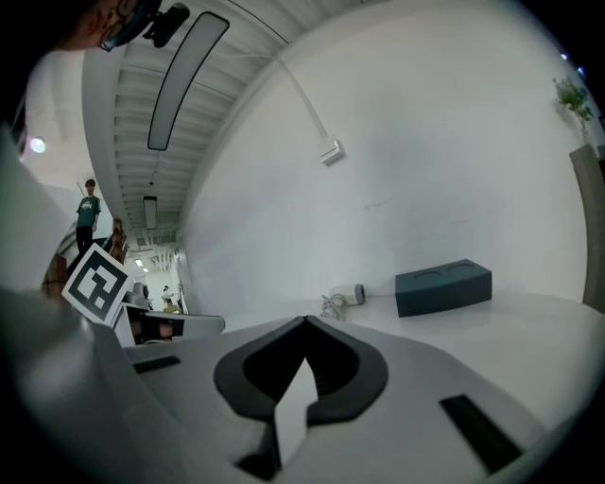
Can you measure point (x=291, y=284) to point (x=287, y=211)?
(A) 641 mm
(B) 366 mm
(B) 366 mm

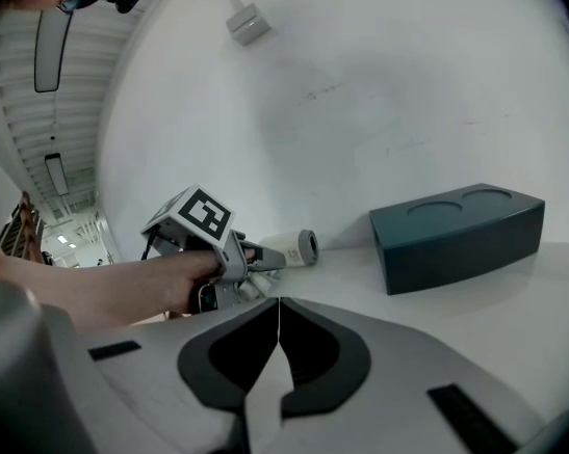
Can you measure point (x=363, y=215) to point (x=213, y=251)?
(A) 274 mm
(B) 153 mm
(A) 274 mm

